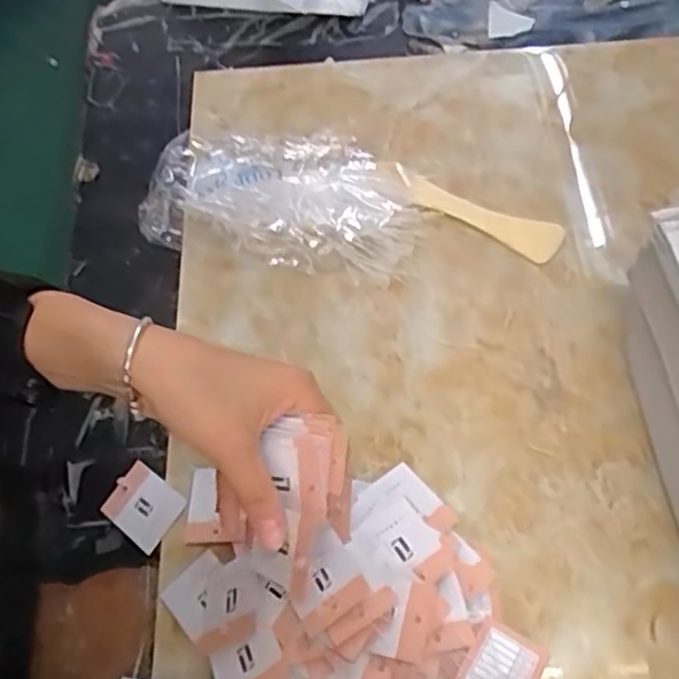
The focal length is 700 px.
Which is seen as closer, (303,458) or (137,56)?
(303,458)

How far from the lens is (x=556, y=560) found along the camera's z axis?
40.6cm

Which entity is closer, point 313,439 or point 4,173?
point 313,439

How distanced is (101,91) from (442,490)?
45.6 centimetres

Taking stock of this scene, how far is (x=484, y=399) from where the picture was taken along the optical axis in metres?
0.452

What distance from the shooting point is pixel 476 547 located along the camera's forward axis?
0.412 metres

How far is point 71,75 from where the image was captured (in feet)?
6.440

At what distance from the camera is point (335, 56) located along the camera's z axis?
2.084 feet

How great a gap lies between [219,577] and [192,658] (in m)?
0.044

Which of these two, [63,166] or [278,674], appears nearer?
[278,674]

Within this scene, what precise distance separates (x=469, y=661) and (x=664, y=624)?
110 mm

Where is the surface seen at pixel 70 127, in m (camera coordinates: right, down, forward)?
(-0.769, -0.605, 2.009)

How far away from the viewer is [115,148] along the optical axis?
1.915 ft

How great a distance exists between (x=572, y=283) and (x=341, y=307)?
164 millimetres

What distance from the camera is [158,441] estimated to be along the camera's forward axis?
1.516 ft

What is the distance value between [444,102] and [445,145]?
1.80 inches

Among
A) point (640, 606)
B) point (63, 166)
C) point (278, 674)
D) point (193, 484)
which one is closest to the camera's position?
point (278, 674)

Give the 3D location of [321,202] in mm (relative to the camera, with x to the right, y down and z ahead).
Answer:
(-12, -94, 483)

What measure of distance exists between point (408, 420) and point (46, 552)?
0.788 ft

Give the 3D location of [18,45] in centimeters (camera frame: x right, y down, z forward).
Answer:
(-90.1, -82.7, 197.5)

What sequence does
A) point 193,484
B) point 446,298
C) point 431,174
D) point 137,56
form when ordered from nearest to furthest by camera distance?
point 193,484
point 446,298
point 431,174
point 137,56

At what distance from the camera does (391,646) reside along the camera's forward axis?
350 mm

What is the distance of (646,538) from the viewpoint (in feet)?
1.337
